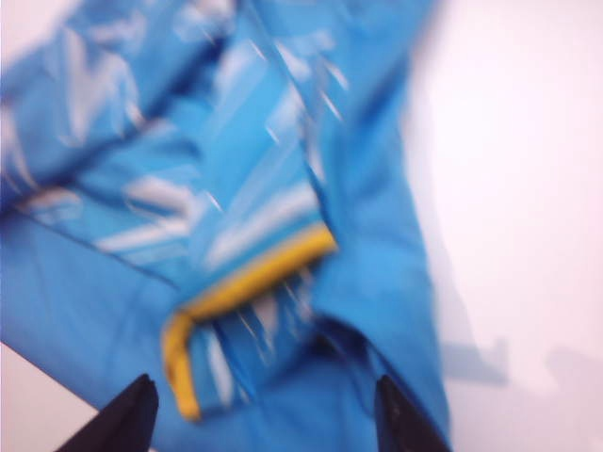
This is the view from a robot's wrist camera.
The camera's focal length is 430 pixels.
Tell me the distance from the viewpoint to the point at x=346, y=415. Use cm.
21.1 centimetres
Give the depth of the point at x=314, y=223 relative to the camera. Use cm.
18.9 centimetres
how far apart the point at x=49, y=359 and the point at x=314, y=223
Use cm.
21.4 centimetres
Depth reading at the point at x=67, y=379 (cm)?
27.3 centimetres
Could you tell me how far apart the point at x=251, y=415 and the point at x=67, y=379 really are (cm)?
13.1 centimetres
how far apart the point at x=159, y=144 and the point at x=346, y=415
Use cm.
19.3 centimetres
